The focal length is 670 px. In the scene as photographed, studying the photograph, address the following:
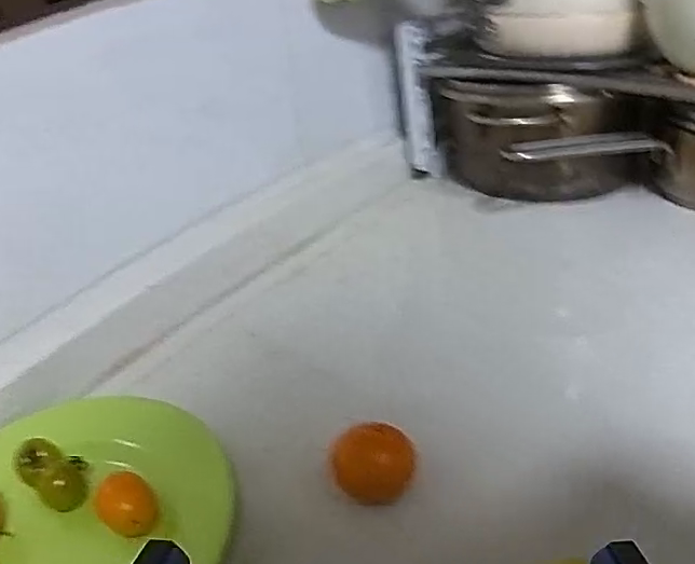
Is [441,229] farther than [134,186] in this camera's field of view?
Yes

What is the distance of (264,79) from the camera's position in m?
0.543

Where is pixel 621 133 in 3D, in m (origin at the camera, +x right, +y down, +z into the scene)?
(0.252, -0.146, 0.574)

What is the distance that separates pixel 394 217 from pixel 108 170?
10.90 inches

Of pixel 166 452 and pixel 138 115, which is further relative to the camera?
pixel 138 115

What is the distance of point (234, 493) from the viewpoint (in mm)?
340

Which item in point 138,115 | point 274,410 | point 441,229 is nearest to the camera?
point 274,410

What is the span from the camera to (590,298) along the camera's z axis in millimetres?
454

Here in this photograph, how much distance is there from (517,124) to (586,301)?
0.621 ft

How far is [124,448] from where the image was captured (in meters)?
0.370

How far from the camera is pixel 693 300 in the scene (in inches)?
16.98

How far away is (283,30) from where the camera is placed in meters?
0.547

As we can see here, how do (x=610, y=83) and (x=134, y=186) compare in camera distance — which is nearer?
(x=134, y=186)

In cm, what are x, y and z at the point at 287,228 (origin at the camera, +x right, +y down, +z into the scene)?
(-5.3, -4.8, 58.1)

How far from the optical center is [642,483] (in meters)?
0.296

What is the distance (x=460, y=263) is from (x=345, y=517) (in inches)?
10.42

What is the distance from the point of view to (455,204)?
63.1cm

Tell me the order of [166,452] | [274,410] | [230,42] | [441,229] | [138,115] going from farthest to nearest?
[441,229] → [230,42] → [138,115] → [274,410] → [166,452]

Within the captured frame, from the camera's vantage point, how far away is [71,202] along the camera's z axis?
1.422ft

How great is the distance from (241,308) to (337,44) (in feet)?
0.882

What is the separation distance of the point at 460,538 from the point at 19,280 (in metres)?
0.326

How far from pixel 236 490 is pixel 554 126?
410mm

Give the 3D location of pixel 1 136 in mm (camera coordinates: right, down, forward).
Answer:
(-223, -100, 382)
